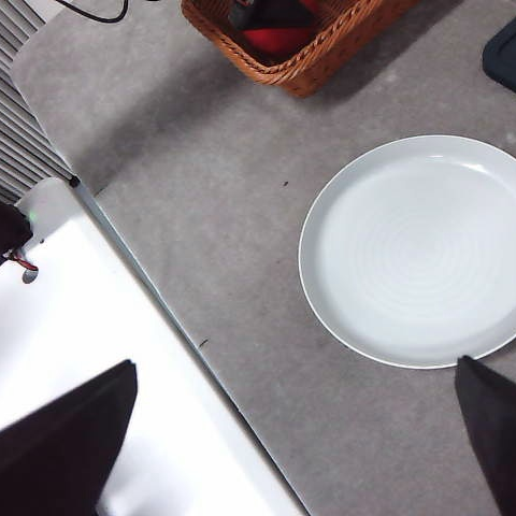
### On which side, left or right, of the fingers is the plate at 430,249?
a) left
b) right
b

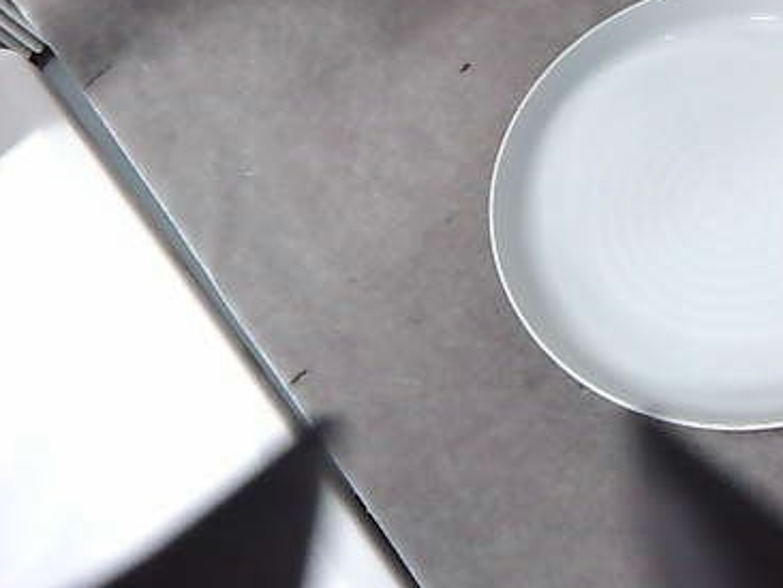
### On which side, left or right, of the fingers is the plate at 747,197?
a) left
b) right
b

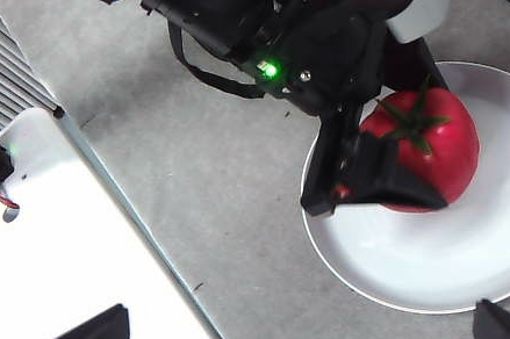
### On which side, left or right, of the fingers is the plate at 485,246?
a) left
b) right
b

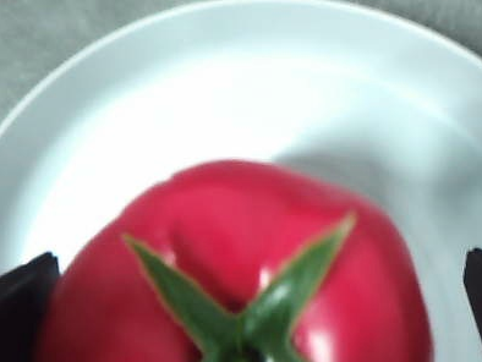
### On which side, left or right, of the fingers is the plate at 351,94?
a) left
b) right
b

